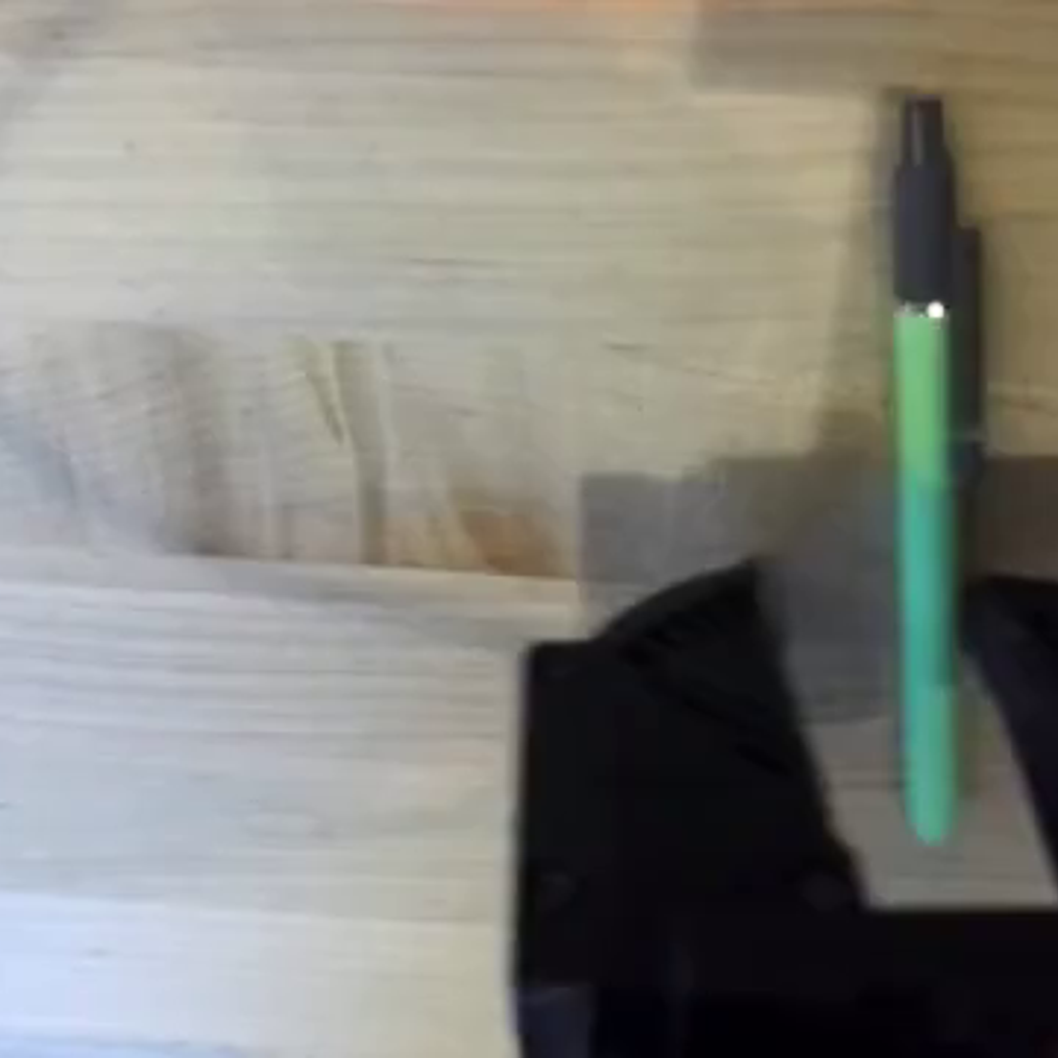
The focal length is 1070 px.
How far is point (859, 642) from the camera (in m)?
0.217
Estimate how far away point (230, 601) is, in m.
0.221
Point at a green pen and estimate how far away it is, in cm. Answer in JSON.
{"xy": [924, 368], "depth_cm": 18.8}
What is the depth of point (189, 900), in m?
0.252
